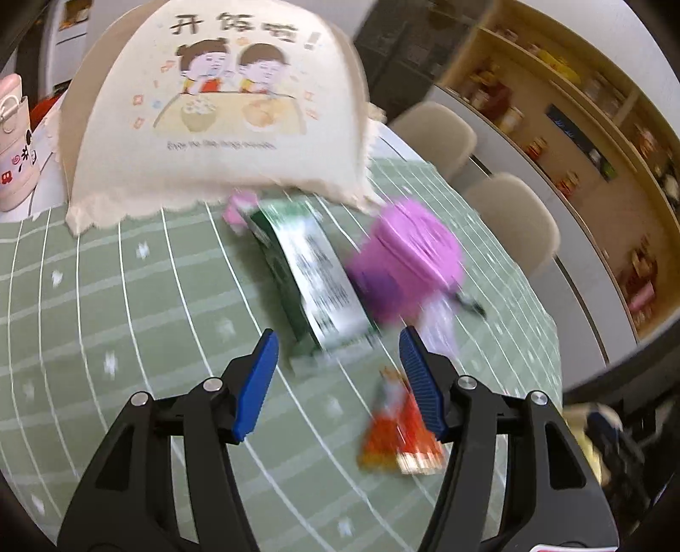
Can you tell how far the green-and-white sachet is from the camera? Not visible? Then just say n/a. Answer: 21.2cm
I'd like the distance from the camera to the point at (348, 376). Answer: 21.0cm
